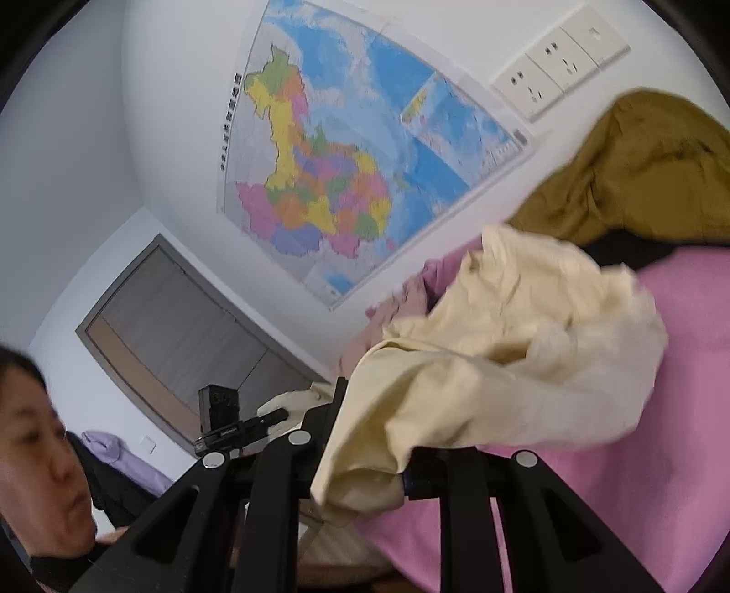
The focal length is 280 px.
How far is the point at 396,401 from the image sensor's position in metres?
0.079

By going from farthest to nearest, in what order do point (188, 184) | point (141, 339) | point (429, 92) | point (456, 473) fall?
1. point (141, 339)
2. point (188, 184)
3. point (429, 92)
4. point (456, 473)

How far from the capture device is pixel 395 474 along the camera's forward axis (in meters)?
0.076

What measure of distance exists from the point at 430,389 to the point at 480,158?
1.547 feet

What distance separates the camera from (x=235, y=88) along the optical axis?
47.0 centimetres

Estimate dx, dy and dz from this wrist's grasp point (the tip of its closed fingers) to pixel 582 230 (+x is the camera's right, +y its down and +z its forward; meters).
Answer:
(0.274, -0.142, 0.141)

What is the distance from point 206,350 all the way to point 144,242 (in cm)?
84.4

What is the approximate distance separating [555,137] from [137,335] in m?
1.947

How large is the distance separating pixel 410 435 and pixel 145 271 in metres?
1.904

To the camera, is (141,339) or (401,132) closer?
(401,132)

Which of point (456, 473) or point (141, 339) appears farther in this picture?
point (141, 339)

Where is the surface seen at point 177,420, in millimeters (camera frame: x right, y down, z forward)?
(-1094, 621, 1245)

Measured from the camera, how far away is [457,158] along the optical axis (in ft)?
1.397

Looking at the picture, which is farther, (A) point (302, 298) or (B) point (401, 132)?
(A) point (302, 298)

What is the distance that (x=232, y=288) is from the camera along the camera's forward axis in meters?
1.506

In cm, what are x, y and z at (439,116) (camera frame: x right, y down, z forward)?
(12.2, -33.3, 38.0)

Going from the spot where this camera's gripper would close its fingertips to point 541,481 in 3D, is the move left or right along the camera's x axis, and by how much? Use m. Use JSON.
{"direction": "right", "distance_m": 0.045}

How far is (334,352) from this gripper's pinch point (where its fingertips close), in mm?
1261

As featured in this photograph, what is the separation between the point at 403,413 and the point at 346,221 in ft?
2.168

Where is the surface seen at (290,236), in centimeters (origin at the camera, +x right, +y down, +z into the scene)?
(-24.8, -24.1, 84.9)

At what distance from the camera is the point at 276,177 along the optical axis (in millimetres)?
669

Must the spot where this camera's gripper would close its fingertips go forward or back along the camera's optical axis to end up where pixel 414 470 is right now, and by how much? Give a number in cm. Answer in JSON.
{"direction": "back", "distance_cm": 5.8}

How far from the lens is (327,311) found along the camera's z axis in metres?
1.096

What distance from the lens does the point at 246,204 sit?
0.828 meters

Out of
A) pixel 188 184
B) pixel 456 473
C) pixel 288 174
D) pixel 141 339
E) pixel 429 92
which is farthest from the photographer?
pixel 141 339

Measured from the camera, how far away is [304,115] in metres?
0.483

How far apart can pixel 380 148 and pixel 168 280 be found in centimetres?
156.2
